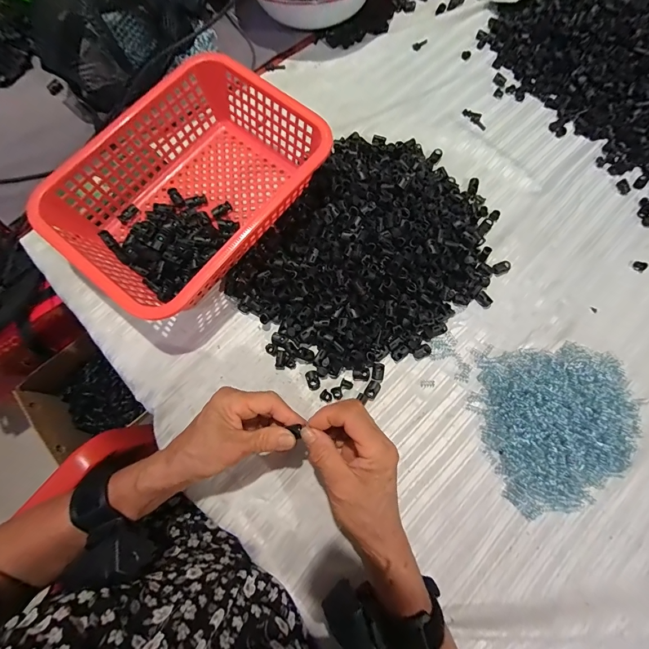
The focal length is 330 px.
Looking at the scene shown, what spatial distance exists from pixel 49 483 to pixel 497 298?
0.57 meters

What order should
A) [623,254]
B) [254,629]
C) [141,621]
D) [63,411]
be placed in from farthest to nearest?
[63,411] > [623,254] > [254,629] > [141,621]

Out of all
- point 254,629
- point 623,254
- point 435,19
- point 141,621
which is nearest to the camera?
point 141,621

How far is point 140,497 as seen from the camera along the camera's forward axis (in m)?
0.28

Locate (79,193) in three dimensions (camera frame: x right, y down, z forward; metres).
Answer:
(-0.286, -0.153, 0.388)

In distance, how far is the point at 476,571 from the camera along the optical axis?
34.5 centimetres

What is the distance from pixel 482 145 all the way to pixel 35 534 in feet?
2.24

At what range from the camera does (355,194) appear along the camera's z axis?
16.18 inches

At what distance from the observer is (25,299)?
0.60 meters

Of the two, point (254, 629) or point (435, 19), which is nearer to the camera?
point (254, 629)

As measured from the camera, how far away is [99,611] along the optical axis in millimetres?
226

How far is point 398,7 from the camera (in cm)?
56.5

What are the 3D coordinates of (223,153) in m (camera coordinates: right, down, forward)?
(-0.141, -0.240, 0.468)

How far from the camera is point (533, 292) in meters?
0.43

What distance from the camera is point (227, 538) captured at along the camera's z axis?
349 millimetres

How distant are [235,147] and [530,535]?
1.964 ft

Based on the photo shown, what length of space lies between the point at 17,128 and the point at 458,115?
0.64 metres

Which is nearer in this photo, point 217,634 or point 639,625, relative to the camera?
point 217,634

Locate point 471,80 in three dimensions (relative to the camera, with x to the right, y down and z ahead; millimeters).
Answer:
(233, -386, 527)

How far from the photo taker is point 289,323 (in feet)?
1.30

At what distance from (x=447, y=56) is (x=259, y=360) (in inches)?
22.63

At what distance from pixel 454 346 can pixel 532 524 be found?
204mm

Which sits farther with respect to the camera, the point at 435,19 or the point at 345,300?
the point at 435,19
